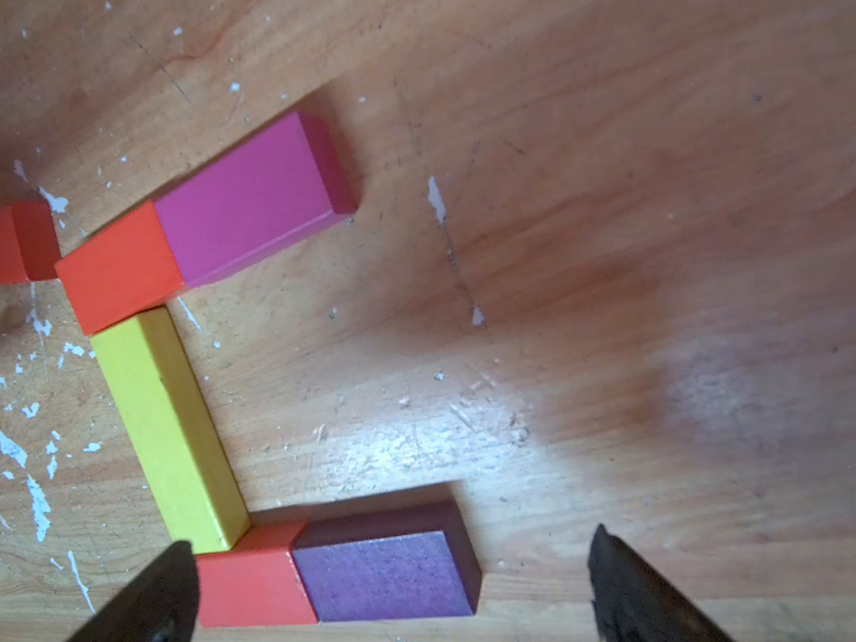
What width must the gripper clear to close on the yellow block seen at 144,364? Approximately 3.2 centimetres
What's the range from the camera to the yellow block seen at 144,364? Approximately 15.9 centimetres
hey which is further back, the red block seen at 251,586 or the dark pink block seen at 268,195 The red block
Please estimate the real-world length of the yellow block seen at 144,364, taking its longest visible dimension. Approximately 8.8 centimetres
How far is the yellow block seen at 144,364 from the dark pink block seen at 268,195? Approximately 8.2 centimetres
